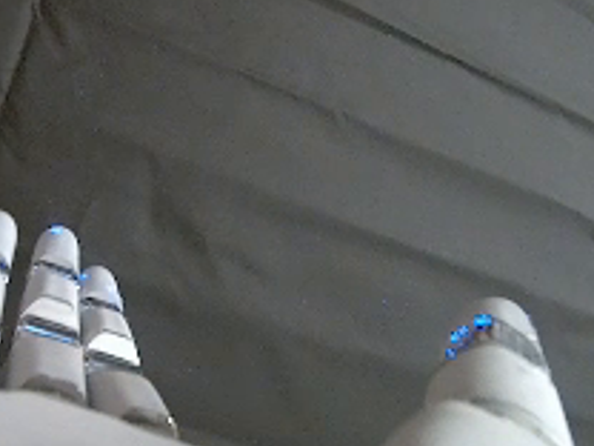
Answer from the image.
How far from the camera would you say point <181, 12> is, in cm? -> 55.3 centimeters
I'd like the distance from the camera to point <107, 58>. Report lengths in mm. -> 527 millimeters
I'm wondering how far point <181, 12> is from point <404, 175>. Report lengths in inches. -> 9.7 inches
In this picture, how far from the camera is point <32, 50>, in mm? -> 503 millimeters
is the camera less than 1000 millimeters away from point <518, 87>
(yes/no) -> Yes
